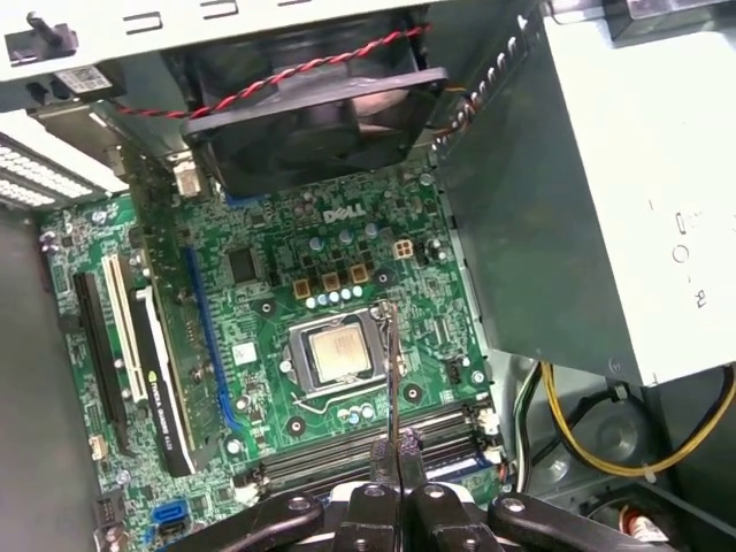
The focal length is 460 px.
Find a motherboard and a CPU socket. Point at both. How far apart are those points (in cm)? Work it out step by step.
Motherboard: at (223, 319), depth ~ 27.9 cm
CPU socket: at (338, 350), depth ~ 27.9 cm
Gap in the image plane ~ 7.3 cm
Depth gap = 27.9 - 27.9 = 0.0 cm
Straight-line distance = sqrt(gap in the image plane**2 + depth gap**2) = sqrt(7.3**2 + 0.0**2) = 7.3 cm
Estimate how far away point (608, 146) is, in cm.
15.9
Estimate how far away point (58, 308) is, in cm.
26.9
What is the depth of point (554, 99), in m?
0.16
